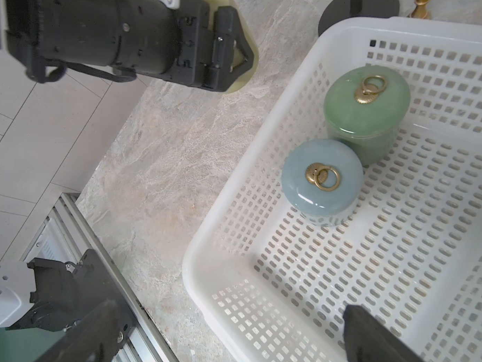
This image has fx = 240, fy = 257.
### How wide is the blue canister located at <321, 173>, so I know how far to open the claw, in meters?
0.082 m

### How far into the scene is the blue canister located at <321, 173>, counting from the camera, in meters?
0.243 m

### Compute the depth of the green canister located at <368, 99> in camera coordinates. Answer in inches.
9.5 in

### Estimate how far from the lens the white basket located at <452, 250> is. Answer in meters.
0.250 m

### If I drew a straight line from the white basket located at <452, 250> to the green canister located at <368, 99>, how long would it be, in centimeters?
17.5 cm

